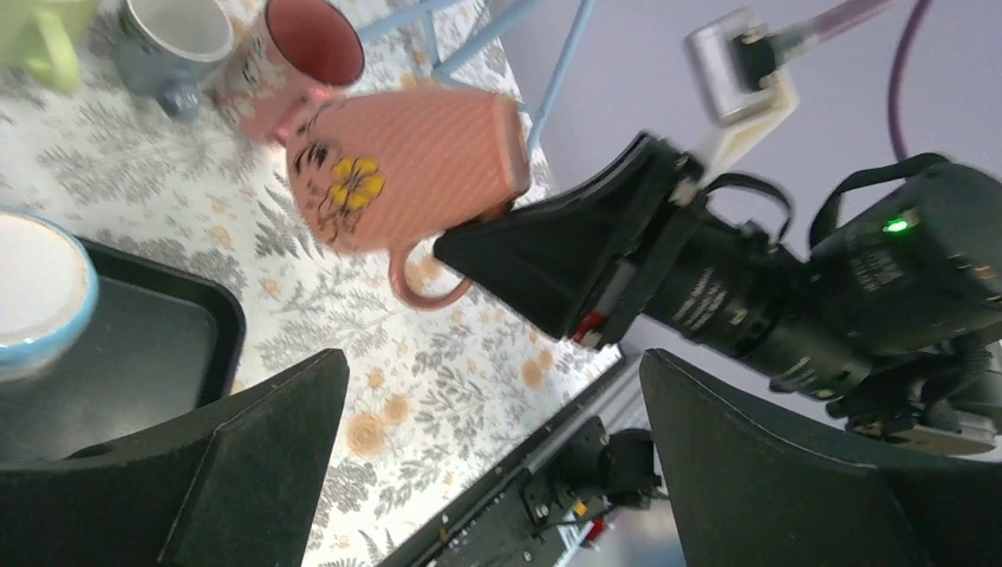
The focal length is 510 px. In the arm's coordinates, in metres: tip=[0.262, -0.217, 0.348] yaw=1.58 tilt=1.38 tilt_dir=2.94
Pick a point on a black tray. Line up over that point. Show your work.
Black tray: pixel (148, 366)
Going straight down, the gripper lands at: (160, 444)
Gap right in the image ~ -0.022 m
Gap up in the image ~ 0.053 m
Image right, in the arm's axes = (cos(yaw), sin(yaw)) = (cos(1.58), sin(1.58)) = (-0.009, 1.000)
Image up, in the arm's axes = (-sin(yaw), cos(yaw)) = (-1.000, -0.009)
Move = gap right * image right + gap up * image up = -0.022 * (-0.009, 1.000) + 0.053 * (-1.000, -0.009) = (-0.053, -0.022) m
New position = tip + move = (0.262, -0.217) + (-0.053, -0.022) = (0.209, -0.239) m
Distance to move = sqrt((-0.053)**2 + (-0.022)**2) = 0.057 m
Already lined up (within 0.02 m)? 0.057 >= 0.02, so no
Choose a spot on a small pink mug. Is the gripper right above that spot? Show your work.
Small pink mug: pixel (408, 158)
Going straight down, the gripper lands at: (160, 444)
Gap right in the image ~ 0.001 m
Gap up in the image ~ 0.102 m
Image right, in the arm's axes = (cos(yaw), sin(yaw)) = (cos(1.58), sin(1.58)) = (-0.009, 1.000)
Image up, in the arm's axes = (-sin(yaw), cos(yaw)) = (-1.000, -0.009)
Move = gap right * image right + gap up * image up = 0.001 * (-0.009, 1.000) + 0.102 * (-1.000, -0.009) = (-0.102, 0.000) m
New position = tip + move = (0.262, -0.217) + (-0.102, 0.000) = (0.160, -0.217) m
Distance to move = sqrt((-0.102)**2 + 0.000**2) = 0.102 m
Lined up (within 0.02 m)? 0.102 >= 0.02, so no
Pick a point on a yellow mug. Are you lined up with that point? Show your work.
Yellow mug: pixel (43, 24)
Going straight down, the gripper lands at: (160, 444)
Gap right in the image ~ -0.139 m
Gap up in the image ~ 0.224 m
Image right, in the arm's axes = (cos(yaw), sin(yaw)) = (cos(1.58), sin(1.58)) = (-0.009, 1.000)
Image up, in the arm's axes = (-sin(yaw), cos(yaw)) = (-1.000, -0.009)
Move = gap right * image right + gap up * image up = -0.139 * (-0.009, 1.000) + 0.224 * (-1.000, -0.009) = (-0.223, -0.141) m
New position = tip + move = (0.262, -0.217) + (-0.223, -0.141) = (0.039, -0.358) m
Distance to move = sqrt((-0.223)**2 + (-0.141)**2) = 0.264 m
Lined up (within 0.02 m)? 0.264 >= 0.02, so no
